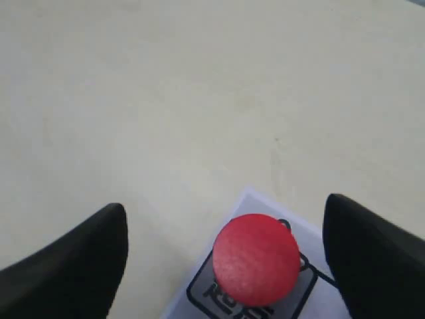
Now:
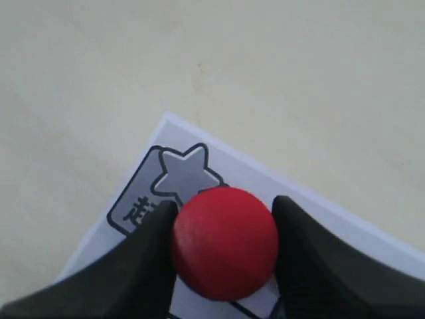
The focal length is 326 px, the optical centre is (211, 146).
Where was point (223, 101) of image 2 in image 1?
[301, 176]
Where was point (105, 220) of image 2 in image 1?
[185, 294]
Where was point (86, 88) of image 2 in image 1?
[167, 158]
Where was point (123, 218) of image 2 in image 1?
[203, 295]
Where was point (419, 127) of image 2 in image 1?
out of view
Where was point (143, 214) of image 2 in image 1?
[223, 292]
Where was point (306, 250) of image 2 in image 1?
on the gripper
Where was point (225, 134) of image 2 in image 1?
[305, 211]
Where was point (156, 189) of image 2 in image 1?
hidden
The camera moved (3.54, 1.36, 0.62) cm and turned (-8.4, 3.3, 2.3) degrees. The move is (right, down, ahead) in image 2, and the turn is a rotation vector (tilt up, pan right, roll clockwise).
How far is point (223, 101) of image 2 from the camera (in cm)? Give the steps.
Same point in image 1: (301, 176)
Lens distortion: small
Without the rotation = (301, 176) rotated by (8.4, -3.3, -2.3) degrees = (281, 125)
Disparity in x = 281 - 223 = 58 px
Pixels from centre = 281 - 211 = 70 px
Depth = (focal length · move right - pixels from centre · move ahead) / disparity = (326 · 3.54 - 70 · 0.62) / 58 = (1154.04 - 43.4) / 58 = 1110.64 / 58 = 19.1 cm
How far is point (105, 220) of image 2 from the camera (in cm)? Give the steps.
Same point in image 1: (185, 294)
Lens distortion: small
Without the rotation = (185, 294) rotated by (8.4, -3.3, -2.3) degrees = (173, 241)
Disparity in x = 173 - 105 = 68 px
Pixels from centre = 173 - 211 = -38 px
Depth = (focal length · move right - pixels from centre · move ahead) / disparity = (326 · 3.54 - (-38) · 0.62) / 68 = (1154.04 - (-23.56)) / 68 = 1177.6 / 68 = 17.3 cm
